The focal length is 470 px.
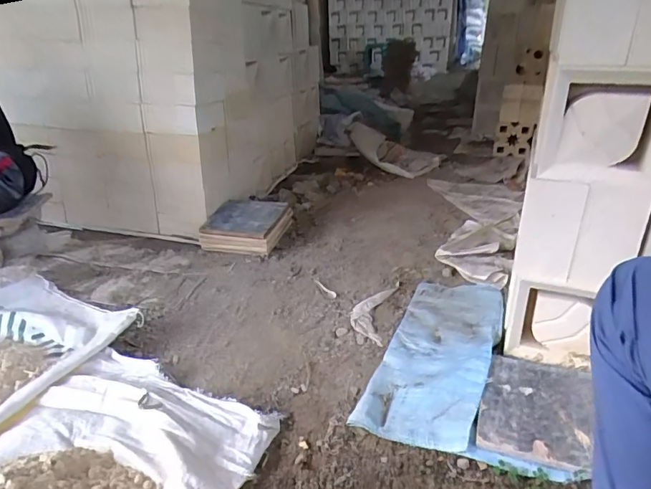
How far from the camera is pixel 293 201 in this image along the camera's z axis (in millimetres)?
1968

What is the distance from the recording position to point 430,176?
2612 millimetres

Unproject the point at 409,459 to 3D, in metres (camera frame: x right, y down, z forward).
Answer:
(0.148, 0.380, 0.824)

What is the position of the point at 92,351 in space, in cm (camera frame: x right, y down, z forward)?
(-50.1, 23.1, 101.5)

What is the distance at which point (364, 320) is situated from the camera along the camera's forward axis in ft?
3.948

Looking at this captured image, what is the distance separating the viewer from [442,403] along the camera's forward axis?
920 mm

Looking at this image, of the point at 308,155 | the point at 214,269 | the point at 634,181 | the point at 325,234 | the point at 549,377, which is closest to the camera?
the point at 634,181

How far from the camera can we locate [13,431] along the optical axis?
854 mm

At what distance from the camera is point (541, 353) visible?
3.376ft

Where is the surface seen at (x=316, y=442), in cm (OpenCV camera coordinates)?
(-1.7, 36.3, 86.2)

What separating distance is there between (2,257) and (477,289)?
1.437 metres

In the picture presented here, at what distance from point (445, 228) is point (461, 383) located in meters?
0.946

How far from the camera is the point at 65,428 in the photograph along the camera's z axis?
861 mm

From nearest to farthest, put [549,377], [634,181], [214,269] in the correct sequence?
1. [634,181]
2. [549,377]
3. [214,269]

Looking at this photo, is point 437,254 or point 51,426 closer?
point 51,426

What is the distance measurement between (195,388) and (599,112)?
944mm

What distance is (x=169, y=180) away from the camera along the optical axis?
1552mm

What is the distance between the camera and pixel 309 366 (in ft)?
3.500

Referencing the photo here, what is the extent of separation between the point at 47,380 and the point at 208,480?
1.400 feet

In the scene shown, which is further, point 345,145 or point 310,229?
point 345,145

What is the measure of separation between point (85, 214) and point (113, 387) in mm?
911

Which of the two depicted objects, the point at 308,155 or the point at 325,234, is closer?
the point at 325,234

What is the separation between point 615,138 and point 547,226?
0.649 ft
